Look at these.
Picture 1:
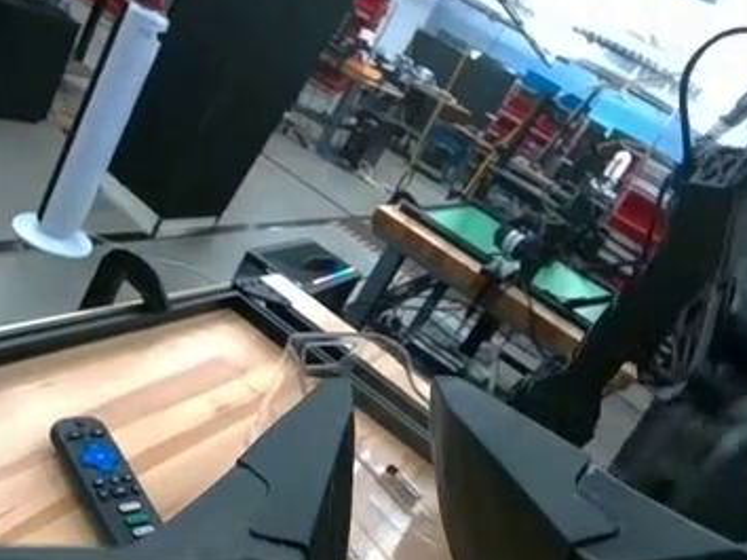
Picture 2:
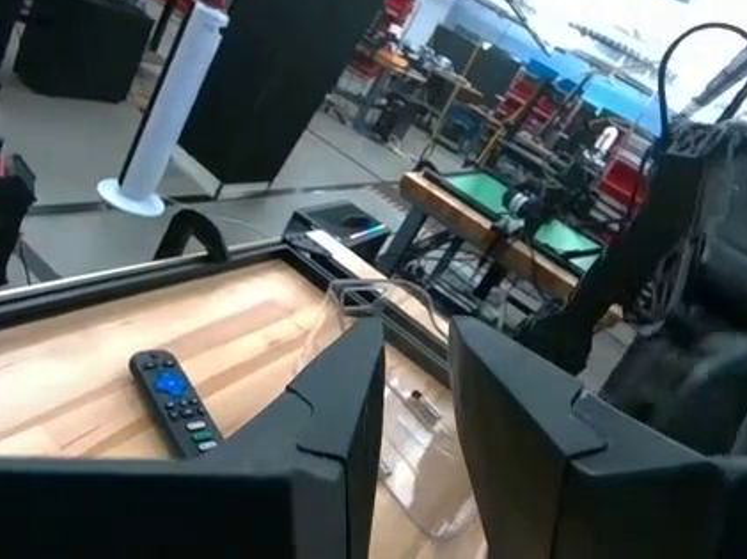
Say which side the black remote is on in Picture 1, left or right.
left
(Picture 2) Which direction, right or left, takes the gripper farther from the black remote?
right
